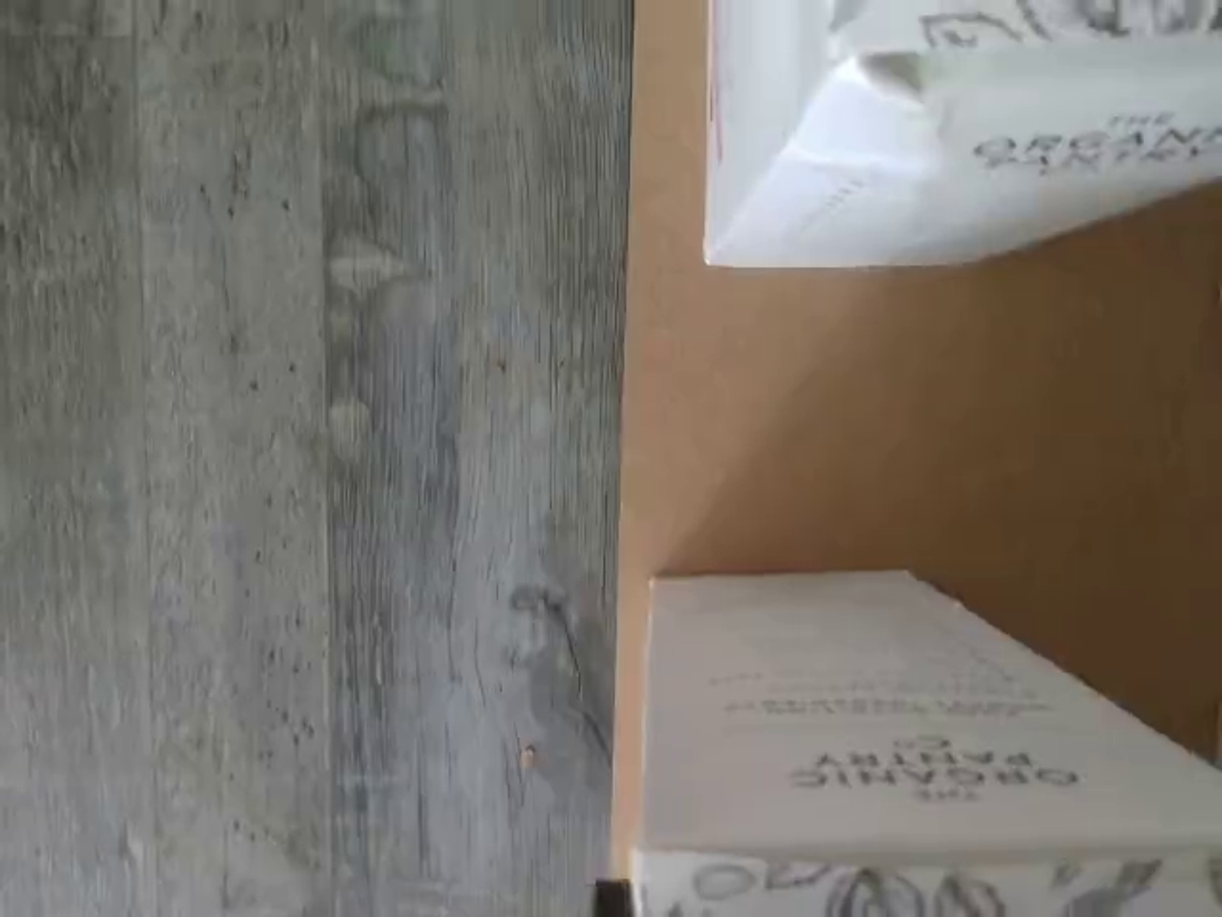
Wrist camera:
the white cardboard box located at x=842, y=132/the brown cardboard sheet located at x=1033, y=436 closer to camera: The white cardboard box
